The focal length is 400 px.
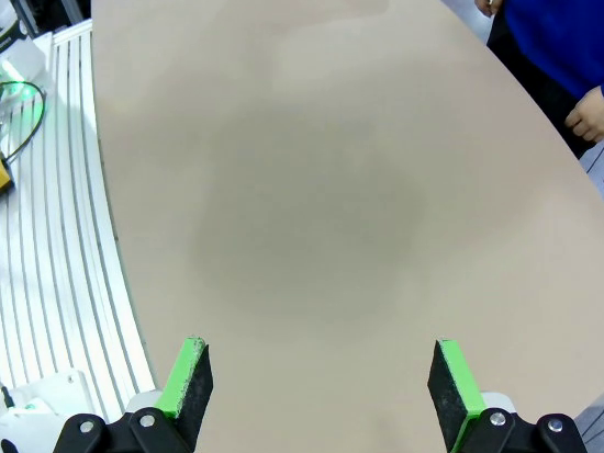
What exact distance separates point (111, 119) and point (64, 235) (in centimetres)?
22.1

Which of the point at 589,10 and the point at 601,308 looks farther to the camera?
the point at 589,10

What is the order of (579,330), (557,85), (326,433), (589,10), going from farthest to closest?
(557,85) → (589,10) → (579,330) → (326,433)

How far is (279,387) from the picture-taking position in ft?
1.135

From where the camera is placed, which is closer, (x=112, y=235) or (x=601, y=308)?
(x=601, y=308)

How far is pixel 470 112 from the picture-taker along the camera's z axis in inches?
19.35

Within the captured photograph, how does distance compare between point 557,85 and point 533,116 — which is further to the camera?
point 557,85

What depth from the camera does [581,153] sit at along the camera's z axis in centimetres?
76.6

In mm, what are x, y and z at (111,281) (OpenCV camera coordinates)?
(-279, 78, 532)

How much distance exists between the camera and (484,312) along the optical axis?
37.9 centimetres

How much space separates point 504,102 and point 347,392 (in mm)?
448

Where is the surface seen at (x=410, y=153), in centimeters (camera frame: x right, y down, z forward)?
(12.9, -8.9, 45.8)

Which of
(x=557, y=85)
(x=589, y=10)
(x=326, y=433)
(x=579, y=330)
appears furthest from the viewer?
(x=557, y=85)

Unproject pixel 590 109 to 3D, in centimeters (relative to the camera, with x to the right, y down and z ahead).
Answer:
(54.2, -23.0, 58.7)

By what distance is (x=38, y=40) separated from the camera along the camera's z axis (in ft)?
2.512

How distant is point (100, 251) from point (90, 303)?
0.265 ft

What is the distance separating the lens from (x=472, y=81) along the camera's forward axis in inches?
20.42

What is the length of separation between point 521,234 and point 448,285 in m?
0.121

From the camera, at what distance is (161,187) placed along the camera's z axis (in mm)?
432

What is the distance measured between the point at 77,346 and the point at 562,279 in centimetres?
64.8

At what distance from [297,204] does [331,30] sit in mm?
307

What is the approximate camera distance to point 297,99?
489 mm

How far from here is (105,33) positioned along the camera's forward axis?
0.558 meters
